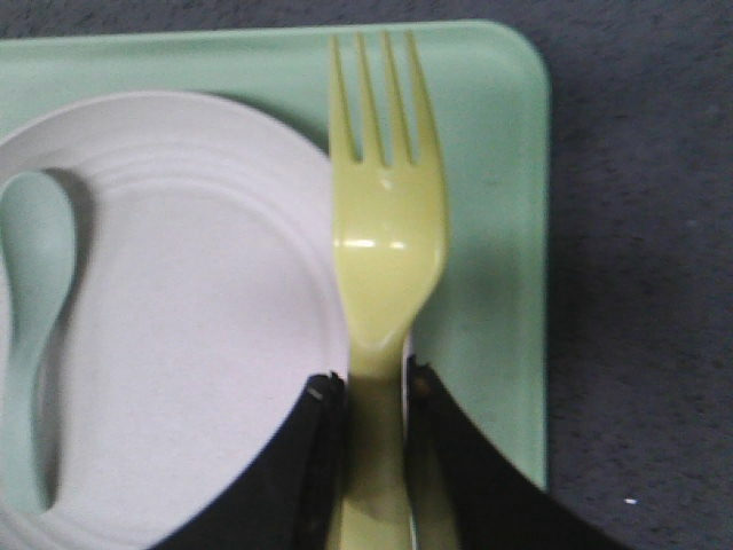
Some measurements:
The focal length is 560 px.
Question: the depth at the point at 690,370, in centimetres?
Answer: around 24.6 centimetres

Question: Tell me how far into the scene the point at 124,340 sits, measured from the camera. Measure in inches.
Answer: around 10.2 inches

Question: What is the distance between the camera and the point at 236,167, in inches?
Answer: around 10.3 inches

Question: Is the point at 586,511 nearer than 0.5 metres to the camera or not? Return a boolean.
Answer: true

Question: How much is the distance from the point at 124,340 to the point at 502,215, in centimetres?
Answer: around 18.0 centimetres

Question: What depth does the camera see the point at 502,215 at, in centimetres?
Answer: around 25.2 centimetres

